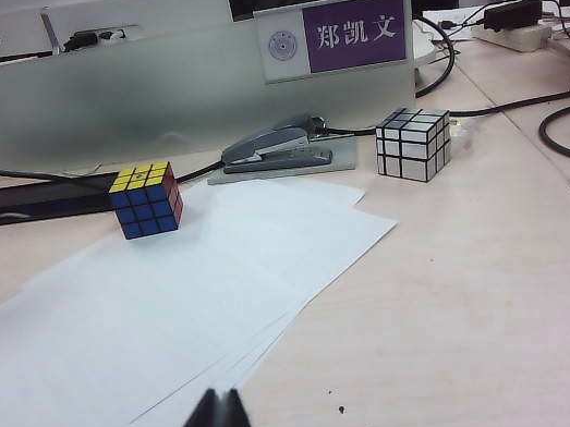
What is the distance between the camera and the point at (413, 417)? I need it in cm. Answer in a sentence. The estimated depth of the point at (413, 417) from the camera is 29.1 centimeters.
Hey, which is nearer the camera, the point at (464, 23) or the point at (228, 348)? Answer in a sentence. Of the point at (464, 23) and the point at (228, 348), the lower depth value goes to the point at (228, 348).
Give me the range from the camera to the point at (511, 186). I need it in cm. Answer in a sentence. Seen from the camera, the point at (511, 186) lies at a depth of 48.1 centimeters.
Estimate depth: the point at (22, 95). I need it in cm. Answer in a sentence. The point at (22, 95) lies at roughly 66.9 centimeters from the camera.
Estimate the camera's range to the point at (425, 154). I need it in cm. Answer in a sentence. The distance from the camera to the point at (425, 154) is 50.0 centimeters.
From where this photo was taken, how far away is the point at (142, 65)? I need it in cm. Answer in a sentence. The depth of the point at (142, 65) is 64.2 centimeters.
If I drew a straight line from the point at (425, 154) to the point at (511, 186), how long would it be? I need it in cm. Answer in a sentence. Going straight from the point at (425, 154) to the point at (511, 186) covers 8.4 centimeters.
